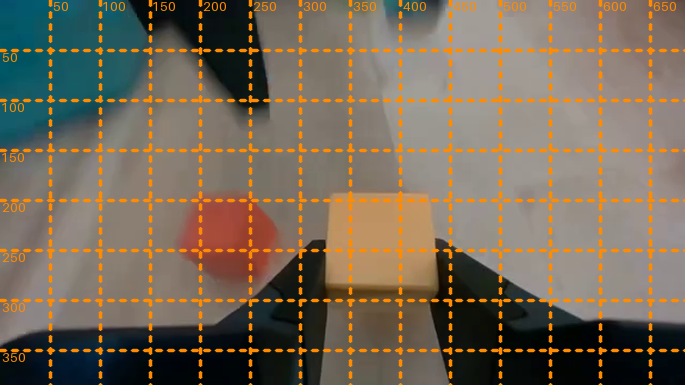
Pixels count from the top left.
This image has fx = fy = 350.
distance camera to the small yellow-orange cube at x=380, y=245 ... 10 cm
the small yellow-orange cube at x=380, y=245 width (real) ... 3 cm
